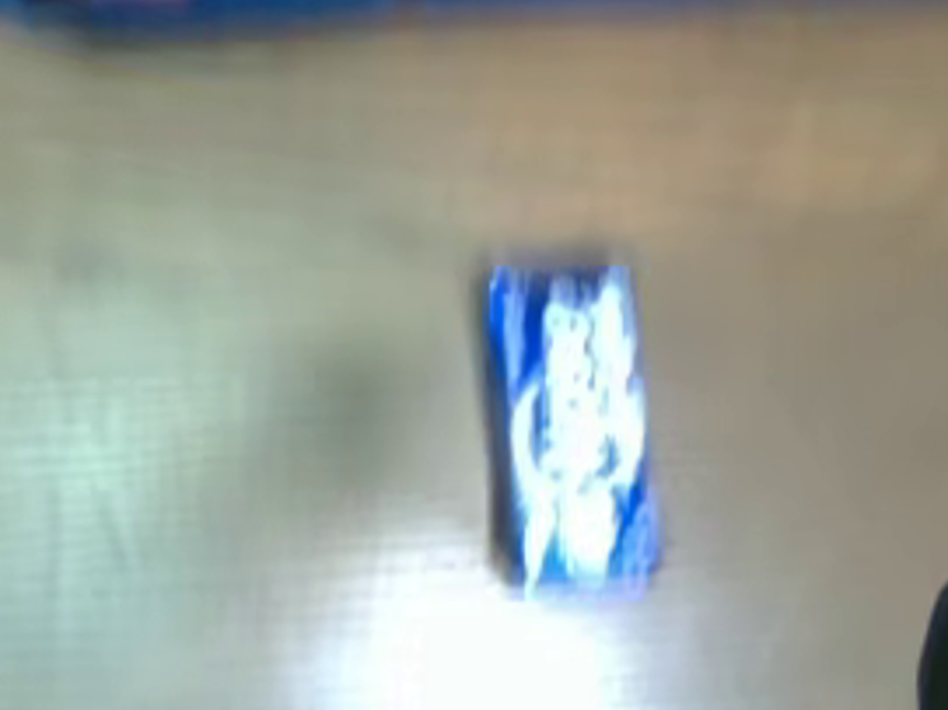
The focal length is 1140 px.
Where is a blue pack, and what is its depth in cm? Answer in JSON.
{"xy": [578, 505], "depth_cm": 26.6}
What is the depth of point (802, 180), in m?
0.312
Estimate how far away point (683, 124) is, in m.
0.311
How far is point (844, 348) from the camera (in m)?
0.305
